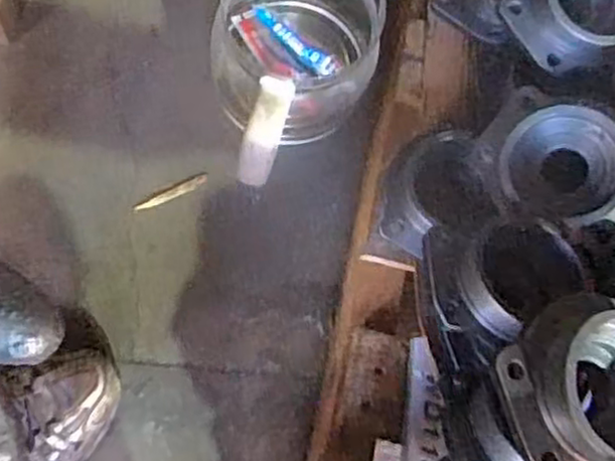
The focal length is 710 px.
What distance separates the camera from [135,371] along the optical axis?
2.271ft

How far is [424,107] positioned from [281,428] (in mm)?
333

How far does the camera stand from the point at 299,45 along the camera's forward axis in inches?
28.17

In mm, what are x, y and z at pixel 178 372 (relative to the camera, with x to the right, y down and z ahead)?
(-129, 138, 700)

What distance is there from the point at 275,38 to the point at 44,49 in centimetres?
26.6

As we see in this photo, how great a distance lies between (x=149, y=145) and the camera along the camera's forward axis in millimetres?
735

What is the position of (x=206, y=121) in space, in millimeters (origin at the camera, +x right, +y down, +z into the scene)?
(-110, -117, 744)

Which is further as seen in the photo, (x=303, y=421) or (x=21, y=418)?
(x=303, y=421)

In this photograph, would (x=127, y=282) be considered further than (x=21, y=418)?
Yes

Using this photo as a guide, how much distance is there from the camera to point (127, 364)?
692 mm

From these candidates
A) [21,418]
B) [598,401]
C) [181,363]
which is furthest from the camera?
[181,363]

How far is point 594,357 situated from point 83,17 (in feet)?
2.005

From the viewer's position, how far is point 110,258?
713 millimetres

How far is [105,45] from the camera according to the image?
761 mm

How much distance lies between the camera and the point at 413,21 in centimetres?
68.5

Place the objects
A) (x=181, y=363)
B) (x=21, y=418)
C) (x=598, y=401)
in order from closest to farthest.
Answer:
1. (x=598, y=401)
2. (x=21, y=418)
3. (x=181, y=363)

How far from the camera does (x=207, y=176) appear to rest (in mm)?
738

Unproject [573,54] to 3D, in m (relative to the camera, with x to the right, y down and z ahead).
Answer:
(0.203, -0.139, 0.575)

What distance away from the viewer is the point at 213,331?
2.341ft

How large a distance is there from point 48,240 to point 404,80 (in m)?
0.388

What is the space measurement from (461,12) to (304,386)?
0.379 metres

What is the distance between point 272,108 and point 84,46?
29.3cm
